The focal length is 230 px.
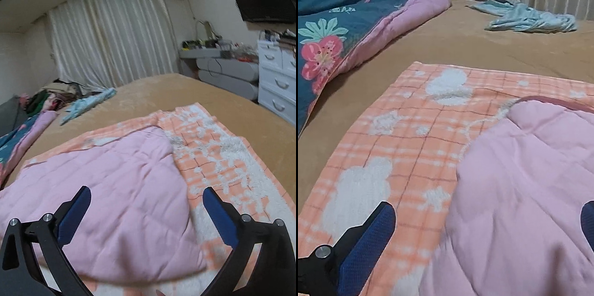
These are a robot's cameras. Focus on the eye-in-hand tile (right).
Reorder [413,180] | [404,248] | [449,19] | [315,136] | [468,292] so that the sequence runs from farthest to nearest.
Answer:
[449,19]
[315,136]
[413,180]
[404,248]
[468,292]

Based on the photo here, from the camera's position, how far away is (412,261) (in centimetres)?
22.0

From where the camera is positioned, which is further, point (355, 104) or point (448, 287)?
point (355, 104)

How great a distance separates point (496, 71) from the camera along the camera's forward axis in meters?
0.511

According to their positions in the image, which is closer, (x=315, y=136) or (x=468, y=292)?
(x=468, y=292)

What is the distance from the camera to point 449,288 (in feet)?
0.421

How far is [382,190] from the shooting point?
0.968ft

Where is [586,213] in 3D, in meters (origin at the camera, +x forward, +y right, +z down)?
(0.095, 0.069, 0.034)

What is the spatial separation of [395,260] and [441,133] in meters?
0.208

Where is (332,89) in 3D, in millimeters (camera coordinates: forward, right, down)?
(505, -286, -138)

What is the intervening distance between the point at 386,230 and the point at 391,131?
0.290 metres

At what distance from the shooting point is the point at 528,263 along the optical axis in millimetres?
122

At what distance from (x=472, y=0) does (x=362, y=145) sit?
1.333 meters

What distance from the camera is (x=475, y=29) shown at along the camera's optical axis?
795mm

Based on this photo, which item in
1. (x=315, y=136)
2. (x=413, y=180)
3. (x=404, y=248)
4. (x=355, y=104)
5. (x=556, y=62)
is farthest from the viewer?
(x=556, y=62)

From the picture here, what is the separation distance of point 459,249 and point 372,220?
0.068 metres

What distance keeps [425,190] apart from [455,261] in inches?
6.24

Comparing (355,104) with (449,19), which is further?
(449,19)

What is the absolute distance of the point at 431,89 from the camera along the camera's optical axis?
458 millimetres

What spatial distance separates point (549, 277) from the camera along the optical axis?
11.3cm

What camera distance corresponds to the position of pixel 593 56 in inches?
24.46

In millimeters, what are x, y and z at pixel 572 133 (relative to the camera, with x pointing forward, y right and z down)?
(225, 140, -16)

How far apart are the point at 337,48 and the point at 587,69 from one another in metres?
0.663
